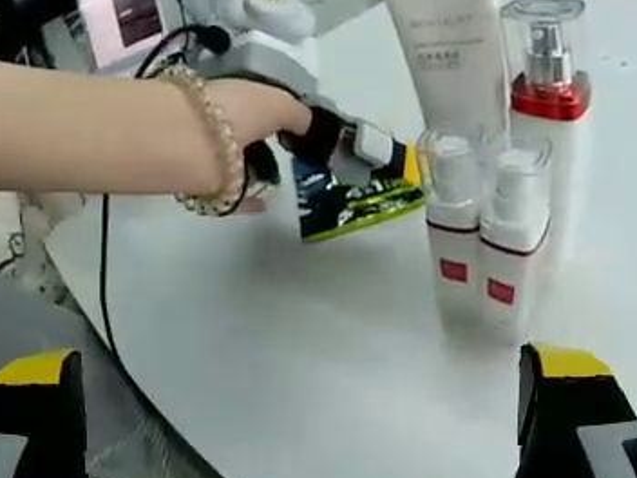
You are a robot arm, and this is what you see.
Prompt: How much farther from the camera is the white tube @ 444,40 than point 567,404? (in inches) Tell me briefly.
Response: By about 3.6 inches.

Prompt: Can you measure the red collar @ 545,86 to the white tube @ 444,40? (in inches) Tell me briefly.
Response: 2.2 inches or so.

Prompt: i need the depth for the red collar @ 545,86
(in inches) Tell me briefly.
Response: Depth: 5.6 inches.

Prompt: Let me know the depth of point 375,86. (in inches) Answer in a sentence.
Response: The camera is 21.1 inches from point 375,86.

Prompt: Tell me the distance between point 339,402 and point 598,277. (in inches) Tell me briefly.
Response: About 7.2 inches.

